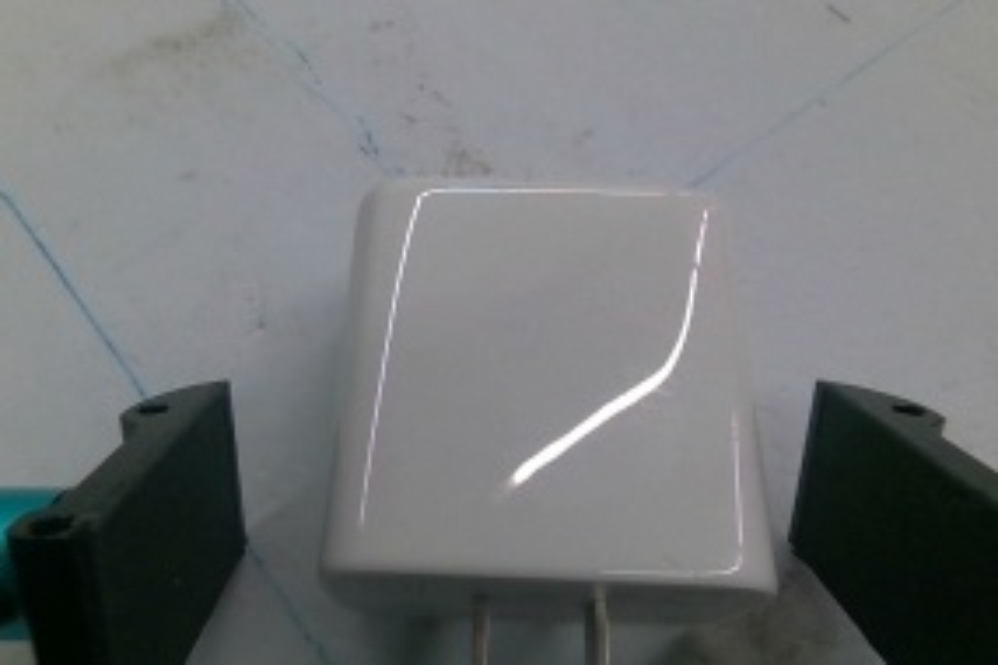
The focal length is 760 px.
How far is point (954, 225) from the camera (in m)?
0.125
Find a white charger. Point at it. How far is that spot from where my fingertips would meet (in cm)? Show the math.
Where the fingertips would meet: at (516, 470), depth ≈ 11.4 cm
White charger: at (548, 467), depth ≈ 8.1 cm
Forward = object depth - fingertip depth = 8.1 - 11.4 = -3.3 cm
Right of the fingertips ≈ 0.1 cm
Down from the fingertips ≈ -0.2 cm
Straight-line distance = √(forward² + right² + down²) = √((-3.3)² + 0.1² + (-0.2)²) = 3.3 cm
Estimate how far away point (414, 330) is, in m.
0.087
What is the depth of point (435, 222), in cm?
9.2
